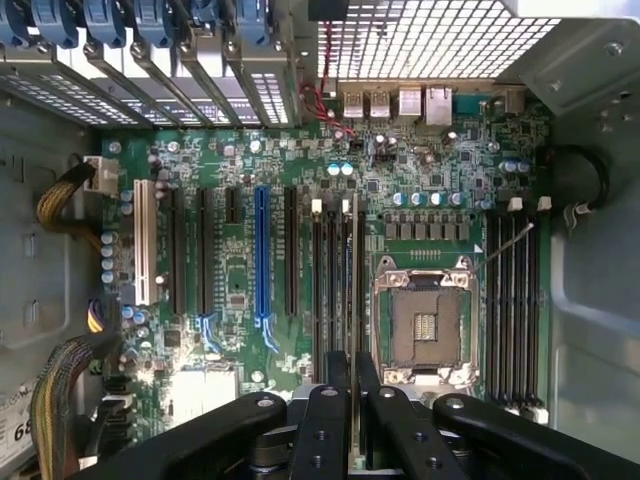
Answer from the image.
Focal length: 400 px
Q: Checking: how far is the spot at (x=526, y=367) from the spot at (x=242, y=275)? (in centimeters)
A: ~21.7 centimeters
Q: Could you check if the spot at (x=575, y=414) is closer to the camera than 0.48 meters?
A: yes
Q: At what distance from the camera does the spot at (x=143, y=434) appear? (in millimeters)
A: ~286 millimeters
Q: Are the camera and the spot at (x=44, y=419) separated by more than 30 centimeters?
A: no
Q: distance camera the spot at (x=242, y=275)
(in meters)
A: ~0.284 meters
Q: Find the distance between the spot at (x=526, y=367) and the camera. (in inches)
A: ~11.2 inches
